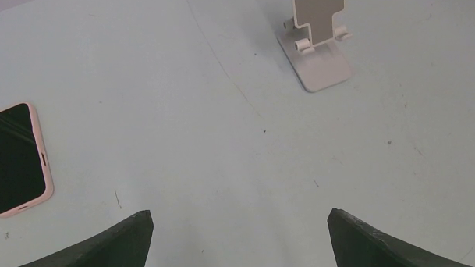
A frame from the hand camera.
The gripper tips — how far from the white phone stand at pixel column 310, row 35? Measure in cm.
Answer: Approximately 29.4 cm.
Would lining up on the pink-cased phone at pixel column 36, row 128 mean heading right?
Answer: nope
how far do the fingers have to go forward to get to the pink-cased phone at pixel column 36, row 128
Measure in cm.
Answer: 22.0 cm more.
